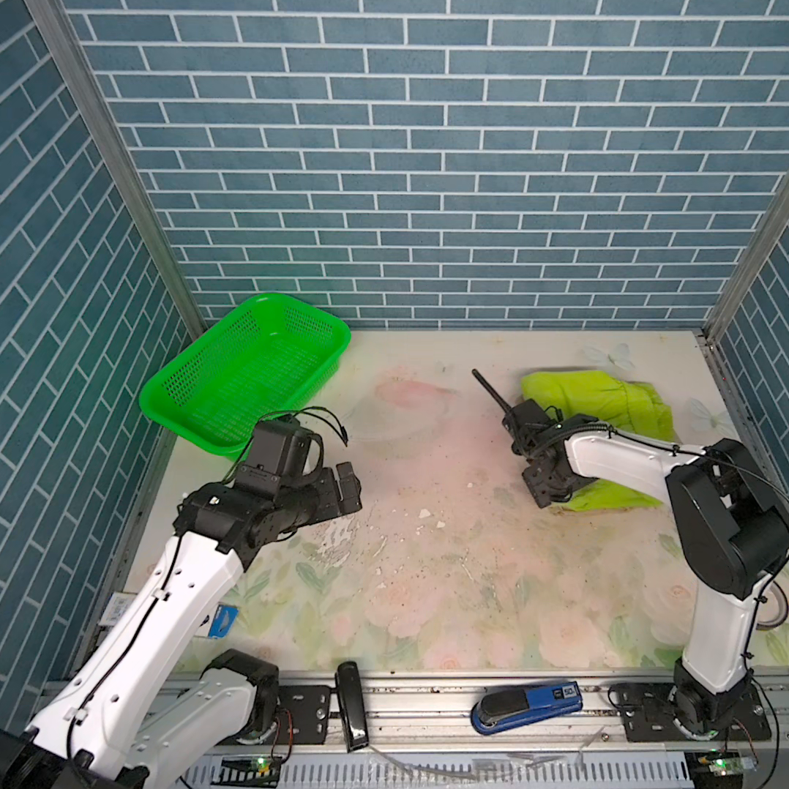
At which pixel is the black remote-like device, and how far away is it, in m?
(349, 689), 0.750 m
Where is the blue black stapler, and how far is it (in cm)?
(503, 707), 71.2 cm
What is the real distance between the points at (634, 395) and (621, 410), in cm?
4.0
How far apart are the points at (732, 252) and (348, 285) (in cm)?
81.7
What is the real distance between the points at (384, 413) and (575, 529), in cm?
43.4
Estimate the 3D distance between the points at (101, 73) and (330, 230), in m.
0.43
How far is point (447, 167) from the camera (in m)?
0.98
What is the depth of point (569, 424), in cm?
72.0
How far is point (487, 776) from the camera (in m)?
0.71
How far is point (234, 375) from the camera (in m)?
1.16
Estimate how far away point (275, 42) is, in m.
0.83
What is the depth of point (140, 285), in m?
1.05
